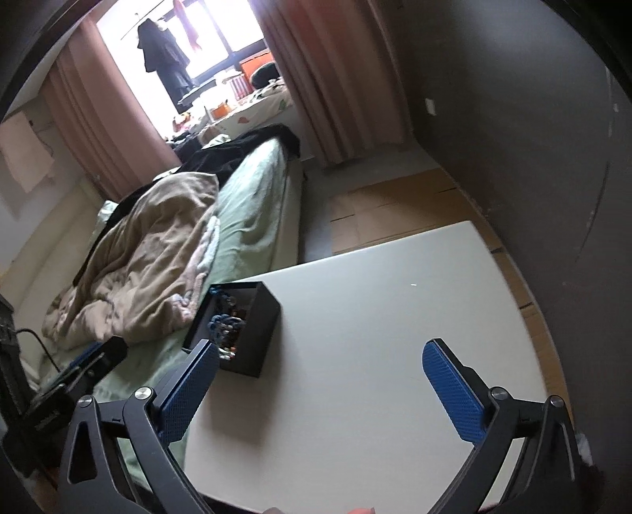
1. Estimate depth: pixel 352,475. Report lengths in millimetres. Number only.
172
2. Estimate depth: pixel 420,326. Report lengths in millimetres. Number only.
251
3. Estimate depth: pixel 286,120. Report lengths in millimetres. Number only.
1381
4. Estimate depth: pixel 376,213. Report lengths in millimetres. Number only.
1102
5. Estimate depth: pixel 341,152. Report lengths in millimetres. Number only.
1458
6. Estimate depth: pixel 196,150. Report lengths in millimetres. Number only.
1470
